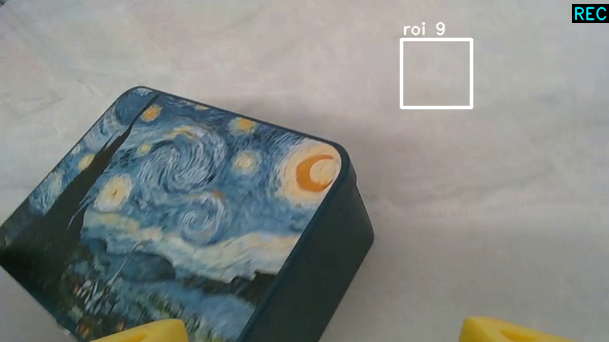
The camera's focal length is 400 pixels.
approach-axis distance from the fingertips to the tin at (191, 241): 0.076 metres
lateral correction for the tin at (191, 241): Left
